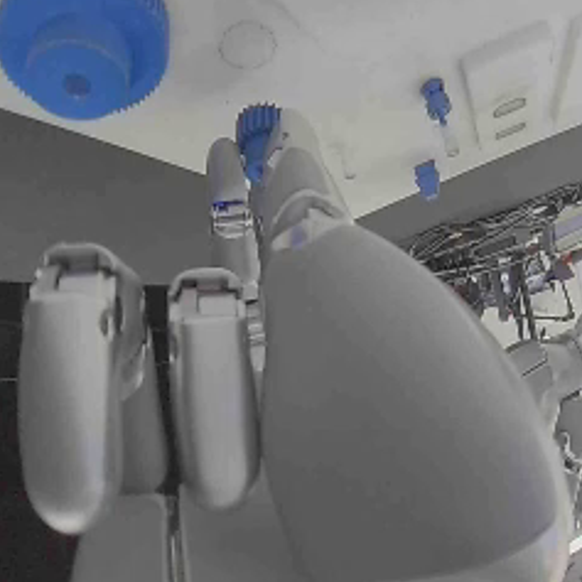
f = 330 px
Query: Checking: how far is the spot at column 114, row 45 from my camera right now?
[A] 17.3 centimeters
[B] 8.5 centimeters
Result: [B] 8.5 centimeters
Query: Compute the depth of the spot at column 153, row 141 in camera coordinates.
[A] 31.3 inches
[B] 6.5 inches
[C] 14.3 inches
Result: [B] 6.5 inches
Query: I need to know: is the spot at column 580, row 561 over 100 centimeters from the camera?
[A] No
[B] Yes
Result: [B] Yes
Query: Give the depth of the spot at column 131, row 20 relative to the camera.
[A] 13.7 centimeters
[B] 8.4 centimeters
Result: [B] 8.4 centimeters
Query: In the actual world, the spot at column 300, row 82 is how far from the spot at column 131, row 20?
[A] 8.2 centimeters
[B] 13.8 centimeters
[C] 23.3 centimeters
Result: [A] 8.2 centimeters
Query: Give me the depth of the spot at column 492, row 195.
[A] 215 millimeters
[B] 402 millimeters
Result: [B] 402 millimeters
